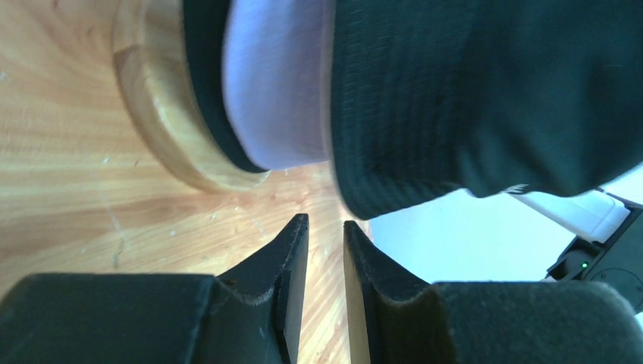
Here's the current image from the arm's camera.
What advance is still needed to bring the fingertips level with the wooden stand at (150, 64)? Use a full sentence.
Counting only the direction the gripper points, the wooden stand is ahead of the jaw tips by 7.7 centimetres.
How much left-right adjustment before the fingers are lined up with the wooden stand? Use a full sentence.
The left-right offset of the wooden stand with respect to the end effector is 9.6 centimetres to the left.
